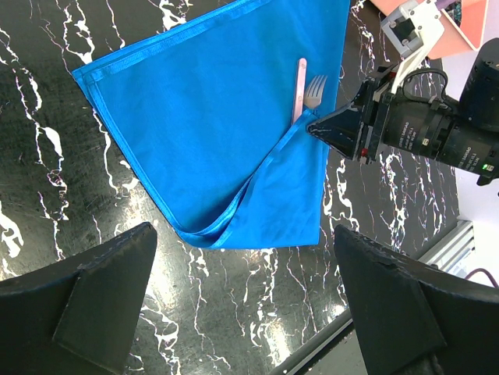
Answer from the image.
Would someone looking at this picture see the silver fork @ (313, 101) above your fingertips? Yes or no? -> yes
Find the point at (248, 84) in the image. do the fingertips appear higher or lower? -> lower
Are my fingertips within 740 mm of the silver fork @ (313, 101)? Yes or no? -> yes
